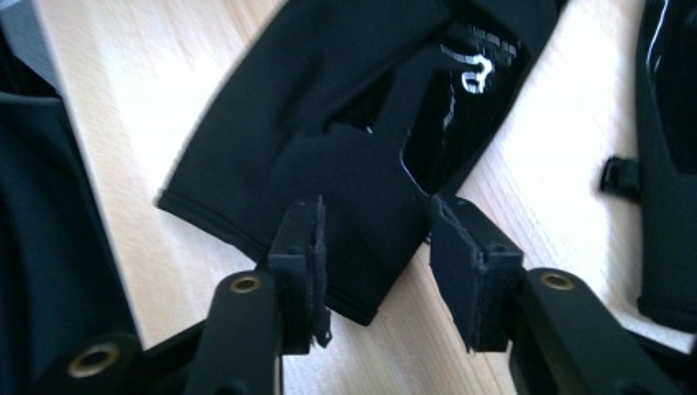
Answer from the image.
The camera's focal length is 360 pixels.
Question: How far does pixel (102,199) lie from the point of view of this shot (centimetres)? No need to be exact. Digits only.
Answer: 14

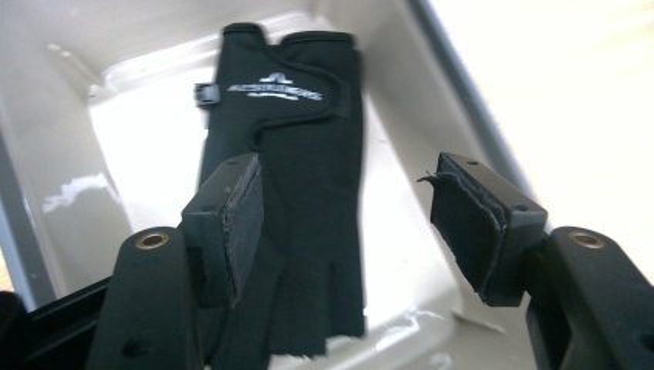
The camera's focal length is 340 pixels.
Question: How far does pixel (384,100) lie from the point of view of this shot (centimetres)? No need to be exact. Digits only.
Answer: 22

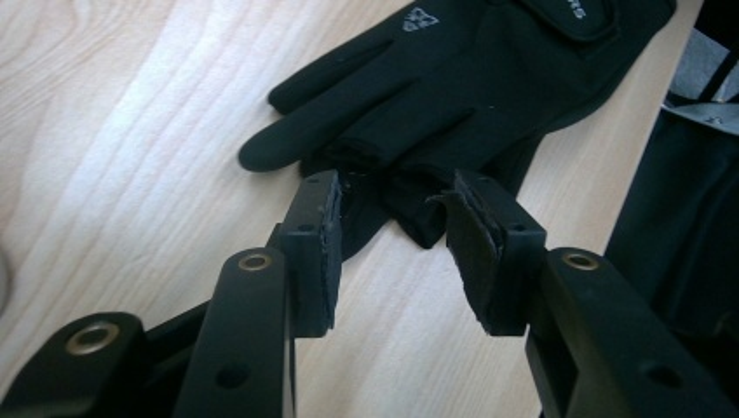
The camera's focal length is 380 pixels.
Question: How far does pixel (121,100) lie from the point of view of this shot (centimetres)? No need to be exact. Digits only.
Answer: 16

